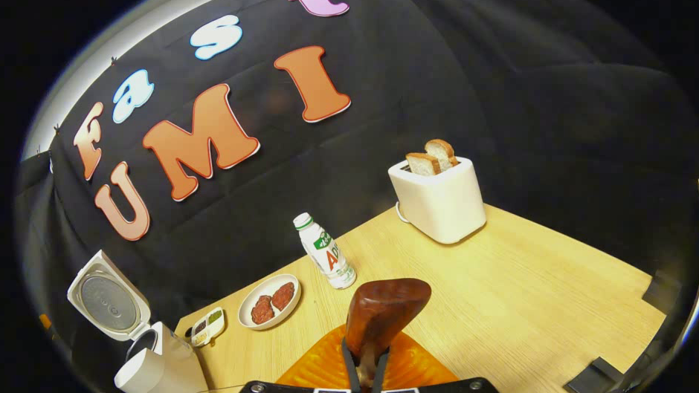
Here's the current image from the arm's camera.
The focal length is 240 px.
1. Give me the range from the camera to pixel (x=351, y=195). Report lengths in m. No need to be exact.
0.76 m.
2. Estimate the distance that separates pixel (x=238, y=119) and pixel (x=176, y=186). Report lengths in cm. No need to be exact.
32 cm.
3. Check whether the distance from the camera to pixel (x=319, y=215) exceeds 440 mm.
Yes.
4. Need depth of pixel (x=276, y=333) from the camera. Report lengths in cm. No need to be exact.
42 cm.
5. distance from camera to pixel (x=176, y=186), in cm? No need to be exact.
64 cm.
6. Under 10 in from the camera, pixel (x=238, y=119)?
No.
